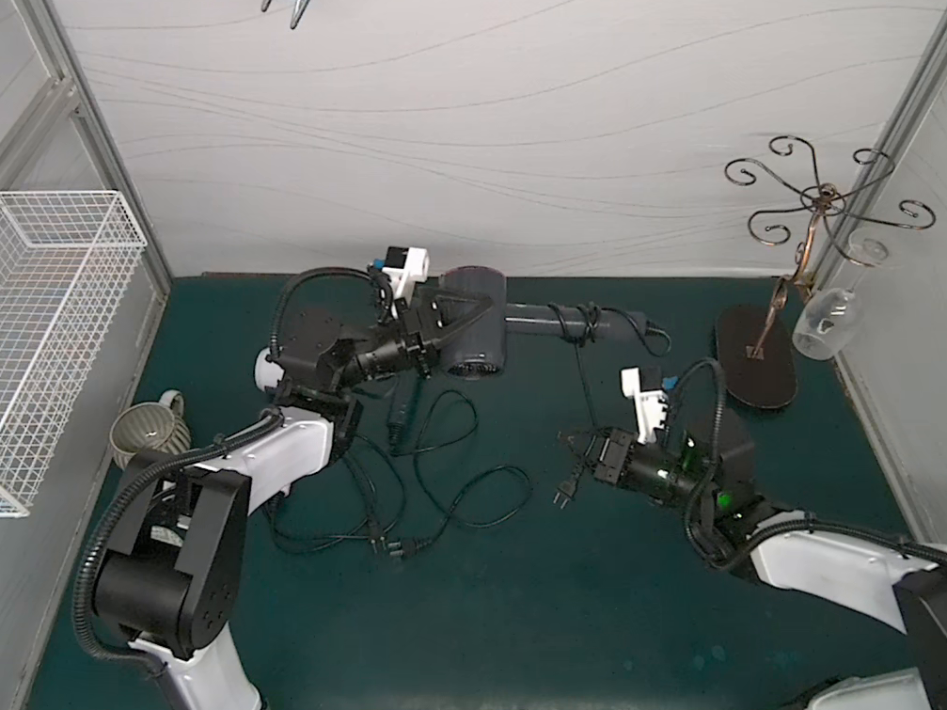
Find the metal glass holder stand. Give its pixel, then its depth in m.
(817, 204), 0.898 m
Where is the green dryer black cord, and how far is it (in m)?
(529, 481), 0.969 m
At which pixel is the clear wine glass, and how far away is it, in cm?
(827, 319), 87.0 cm
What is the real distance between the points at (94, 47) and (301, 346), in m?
0.61
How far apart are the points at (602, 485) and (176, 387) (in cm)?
63.2
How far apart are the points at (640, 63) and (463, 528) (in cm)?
69.3
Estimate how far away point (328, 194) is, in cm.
115.2
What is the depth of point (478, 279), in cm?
76.6
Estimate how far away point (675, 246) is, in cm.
120.2
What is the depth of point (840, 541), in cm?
57.6
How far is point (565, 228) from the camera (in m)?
1.19
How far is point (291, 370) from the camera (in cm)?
66.2
